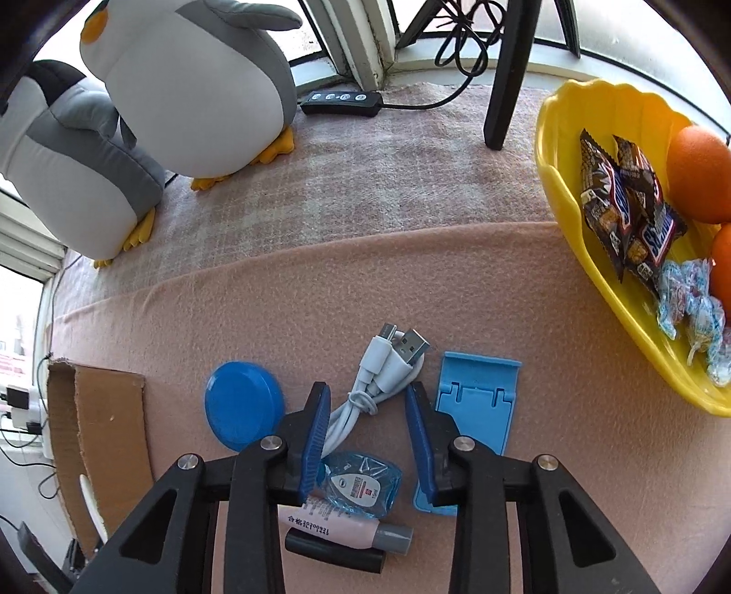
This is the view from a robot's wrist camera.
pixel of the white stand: No white stand in view
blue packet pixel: (360, 484)
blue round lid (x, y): (242, 406)
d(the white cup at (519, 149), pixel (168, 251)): No white cup in view
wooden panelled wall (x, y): Not visible
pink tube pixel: (338, 526)
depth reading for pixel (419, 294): 13 cm
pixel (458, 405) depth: 11 cm
